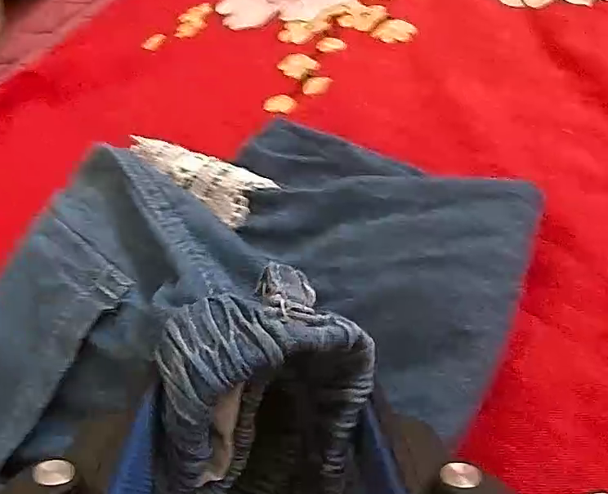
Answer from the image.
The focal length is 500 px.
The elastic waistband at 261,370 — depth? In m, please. 0.100 m
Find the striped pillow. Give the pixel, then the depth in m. not found
